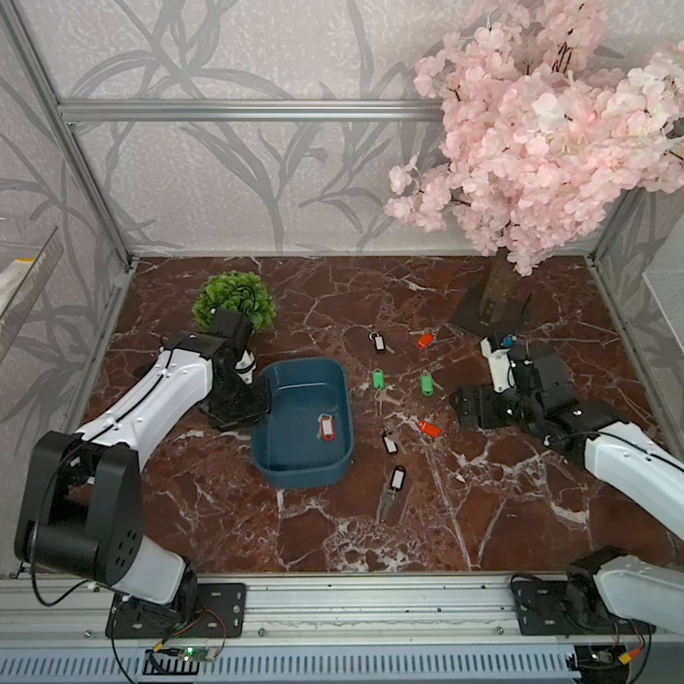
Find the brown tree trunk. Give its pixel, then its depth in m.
(492, 308), 1.054 m
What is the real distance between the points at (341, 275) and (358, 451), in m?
0.44
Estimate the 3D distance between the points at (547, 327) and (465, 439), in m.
0.34
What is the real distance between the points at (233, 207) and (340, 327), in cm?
37.9
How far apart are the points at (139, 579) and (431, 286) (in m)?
0.83
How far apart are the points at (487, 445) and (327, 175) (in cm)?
64.8
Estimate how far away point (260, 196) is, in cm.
114.5
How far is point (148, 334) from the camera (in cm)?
108.5
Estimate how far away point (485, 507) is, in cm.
85.1
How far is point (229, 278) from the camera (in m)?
1.00
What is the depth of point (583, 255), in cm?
125.0
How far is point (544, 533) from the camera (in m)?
0.83
